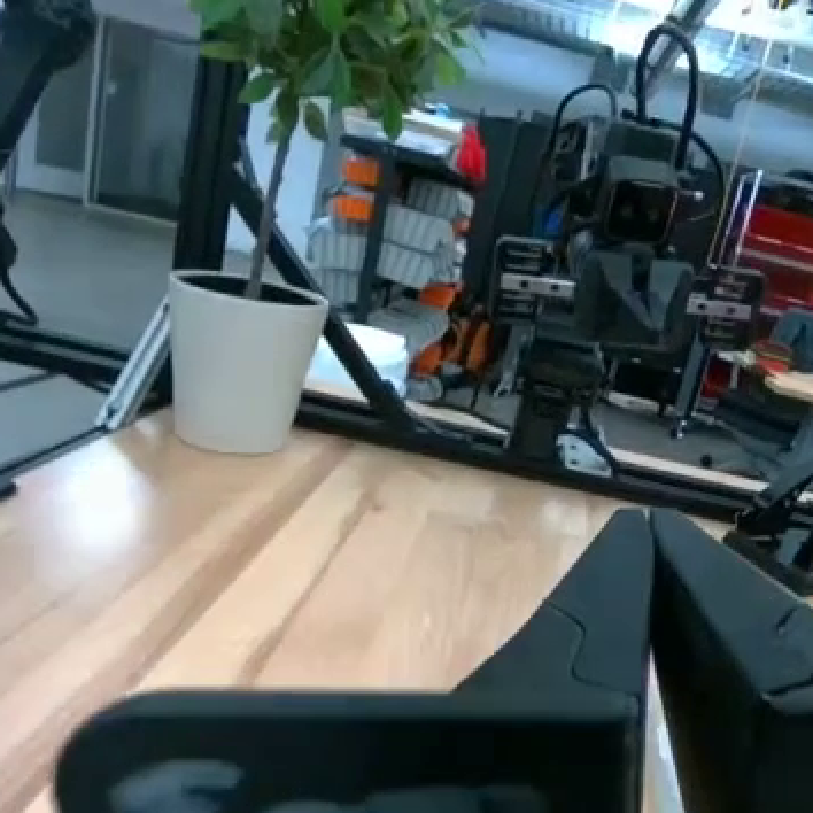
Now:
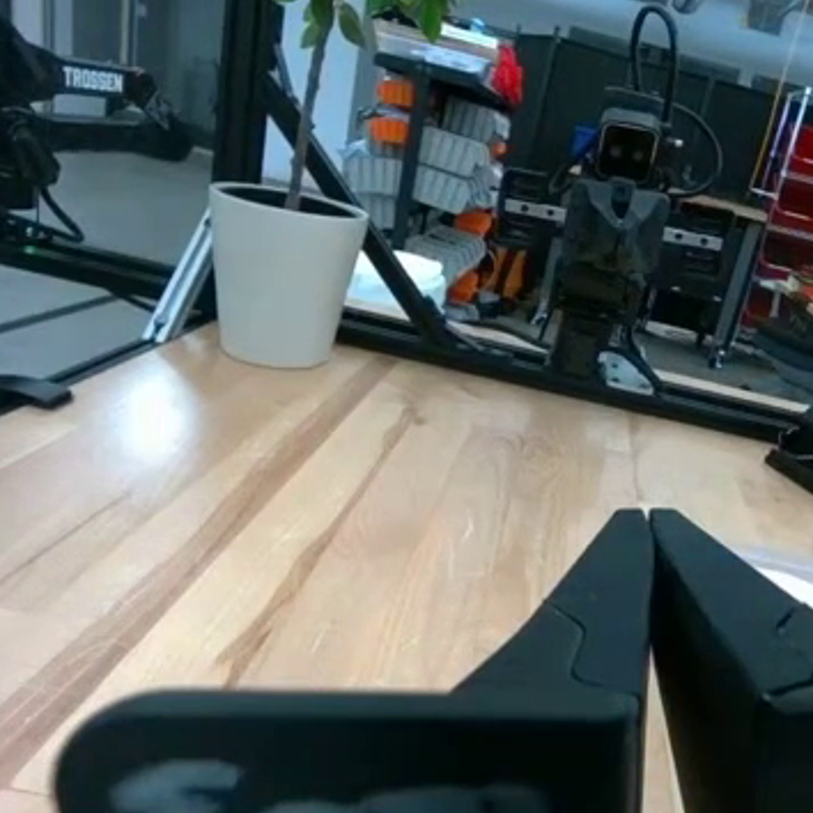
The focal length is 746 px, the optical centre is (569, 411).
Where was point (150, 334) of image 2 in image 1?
[102, 420]
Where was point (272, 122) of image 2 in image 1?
[234, 211]
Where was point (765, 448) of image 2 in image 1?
[722, 529]
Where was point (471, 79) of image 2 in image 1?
[436, 160]
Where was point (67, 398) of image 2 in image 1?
[10, 491]
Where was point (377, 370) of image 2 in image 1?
[335, 455]
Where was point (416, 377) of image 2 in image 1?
[374, 461]
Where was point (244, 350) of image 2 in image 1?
[199, 436]
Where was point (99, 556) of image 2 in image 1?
[36, 663]
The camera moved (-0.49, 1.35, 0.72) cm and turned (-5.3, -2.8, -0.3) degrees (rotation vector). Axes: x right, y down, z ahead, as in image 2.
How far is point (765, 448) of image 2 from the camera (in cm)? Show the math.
In image 1: (722, 529)
Lens distortion: small
Corrected for the turn = (722, 529) rotated by (5.3, 2.8, 0.3) degrees = (758, 461)
Parallax in y = 461 - 448 = 13 px
Pixels from centre = 461 - 411 = 50 px
Depth = (focal length * move down - pixels from centre * move ahead) / parallax = (746 * 1.35 - 50 * 0.72) / 13 = (1007.1 - 36) / 13 = 971.1 / 13 = 74.7 cm
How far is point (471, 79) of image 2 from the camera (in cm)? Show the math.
In image 1: (436, 160)
Lens distortion: small
Corrected for the turn = (436, 160) rotated by (5.3, 2.8, 0.3) degrees = (471, 82)
Parallax in y = 82 - 79 = 3 px, too small to triangulate
Depth by eye ~ 261.6 cm
